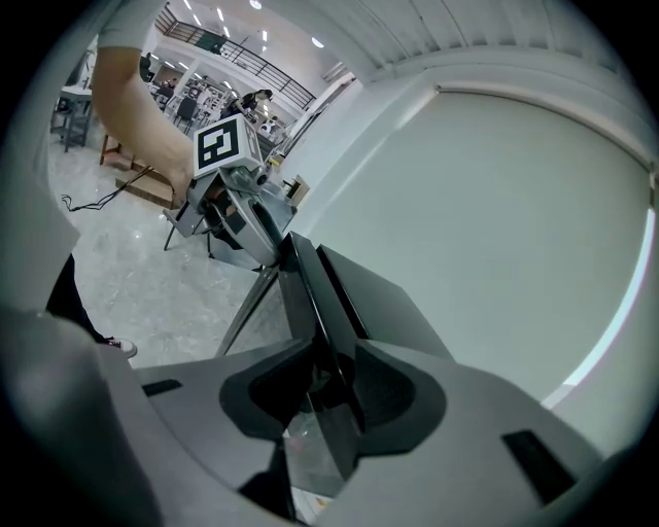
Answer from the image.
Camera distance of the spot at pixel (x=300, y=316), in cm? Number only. 12.3
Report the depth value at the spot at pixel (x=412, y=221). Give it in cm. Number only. 77.0
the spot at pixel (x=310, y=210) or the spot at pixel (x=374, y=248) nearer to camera spot at pixel (x=374, y=248)
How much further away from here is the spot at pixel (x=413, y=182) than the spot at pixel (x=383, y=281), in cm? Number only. 52.2
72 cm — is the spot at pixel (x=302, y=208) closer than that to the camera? no
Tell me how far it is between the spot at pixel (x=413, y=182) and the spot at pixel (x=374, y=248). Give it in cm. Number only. 47.8
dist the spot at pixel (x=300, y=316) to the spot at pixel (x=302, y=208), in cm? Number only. 132.7
